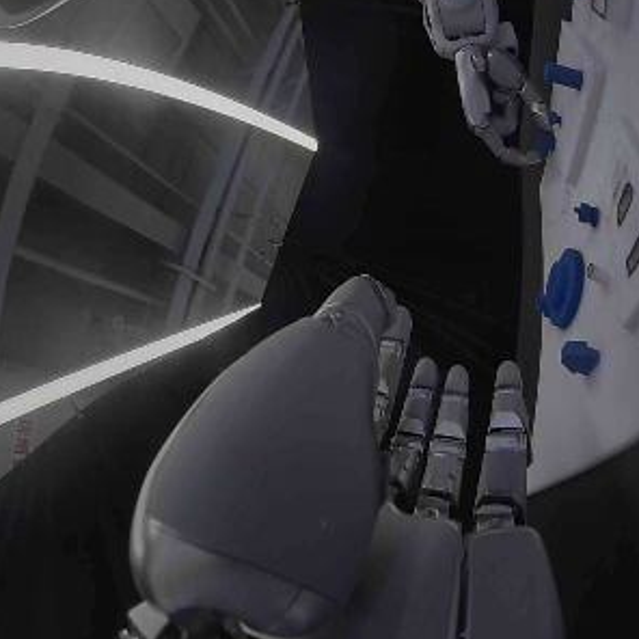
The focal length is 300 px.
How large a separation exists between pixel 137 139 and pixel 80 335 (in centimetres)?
137.1

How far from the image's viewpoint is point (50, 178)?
1326 mm

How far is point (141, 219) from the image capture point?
76.62 inches

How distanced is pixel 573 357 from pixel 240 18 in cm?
366.4

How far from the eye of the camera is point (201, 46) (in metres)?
2.222

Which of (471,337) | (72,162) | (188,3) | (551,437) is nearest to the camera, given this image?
(551,437)

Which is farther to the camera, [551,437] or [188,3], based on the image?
[188,3]

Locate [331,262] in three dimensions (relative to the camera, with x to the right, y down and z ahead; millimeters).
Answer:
(56, -216, 1387)

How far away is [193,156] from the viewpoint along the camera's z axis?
236.8cm

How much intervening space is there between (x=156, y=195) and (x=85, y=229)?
0.631m

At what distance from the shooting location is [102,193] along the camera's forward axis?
165.1cm

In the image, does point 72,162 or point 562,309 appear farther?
point 72,162

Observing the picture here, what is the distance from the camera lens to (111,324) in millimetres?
2134

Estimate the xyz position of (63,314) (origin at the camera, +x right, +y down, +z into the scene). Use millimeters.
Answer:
(-2042, -31, 1835)

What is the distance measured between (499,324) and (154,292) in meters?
2.515

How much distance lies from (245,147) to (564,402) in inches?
118.15

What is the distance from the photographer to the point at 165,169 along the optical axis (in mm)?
2162

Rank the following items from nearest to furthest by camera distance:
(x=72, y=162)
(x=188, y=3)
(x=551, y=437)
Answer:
(x=551, y=437) < (x=72, y=162) < (x=188, y=3)

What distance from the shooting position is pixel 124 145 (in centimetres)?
181.5

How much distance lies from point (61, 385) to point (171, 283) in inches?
56.41

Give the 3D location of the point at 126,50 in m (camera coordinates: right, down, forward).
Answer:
(-1.490, -1.686, 1.638)

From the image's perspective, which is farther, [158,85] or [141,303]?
[141,303]

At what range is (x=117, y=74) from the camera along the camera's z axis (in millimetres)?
1070
